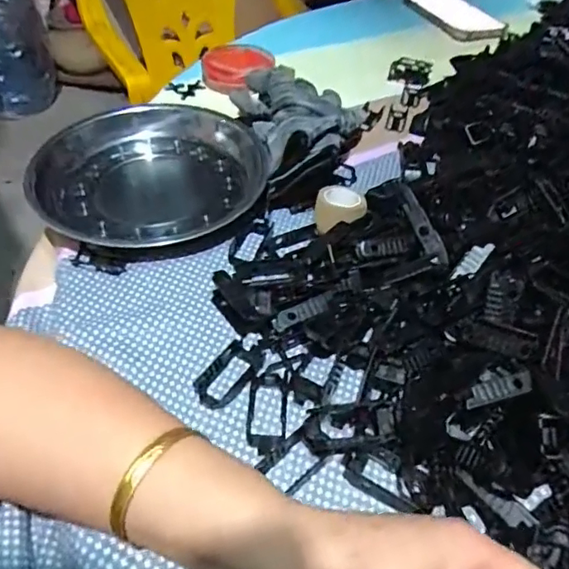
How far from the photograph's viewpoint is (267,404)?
31.9cm

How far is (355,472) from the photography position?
0.969 feet

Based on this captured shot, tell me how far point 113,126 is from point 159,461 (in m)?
0.364

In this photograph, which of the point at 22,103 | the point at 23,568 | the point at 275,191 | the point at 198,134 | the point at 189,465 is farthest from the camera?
the point at 22,103

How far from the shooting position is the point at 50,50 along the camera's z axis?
86.47 inches

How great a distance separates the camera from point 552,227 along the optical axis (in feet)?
1.245

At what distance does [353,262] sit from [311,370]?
3.19 inches

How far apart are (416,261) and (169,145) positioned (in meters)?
0.263

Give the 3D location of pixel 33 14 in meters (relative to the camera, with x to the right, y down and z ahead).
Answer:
(-0.979, -1.053, 2.127)

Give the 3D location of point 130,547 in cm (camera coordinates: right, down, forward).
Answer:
(-7.4, 12.6, 26.2)

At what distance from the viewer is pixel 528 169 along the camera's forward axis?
43.4cm

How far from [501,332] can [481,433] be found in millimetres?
70

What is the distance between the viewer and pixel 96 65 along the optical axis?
2237mm

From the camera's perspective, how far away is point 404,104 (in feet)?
1.919

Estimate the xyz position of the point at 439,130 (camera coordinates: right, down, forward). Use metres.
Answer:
(0.146, -0.146, 0.515)

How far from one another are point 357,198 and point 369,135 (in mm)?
142

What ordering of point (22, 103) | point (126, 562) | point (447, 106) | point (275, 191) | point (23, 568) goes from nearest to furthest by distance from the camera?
point (126, 562) < point (23, 568) < point (275, 191) < point (447, 106) < point (22, 103)

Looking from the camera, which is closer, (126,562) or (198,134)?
(126,562)

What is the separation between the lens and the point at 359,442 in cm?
29.9

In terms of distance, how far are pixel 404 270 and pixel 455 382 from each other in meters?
0.089

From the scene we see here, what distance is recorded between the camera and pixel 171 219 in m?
0.432

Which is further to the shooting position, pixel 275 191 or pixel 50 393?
pixel 275 191
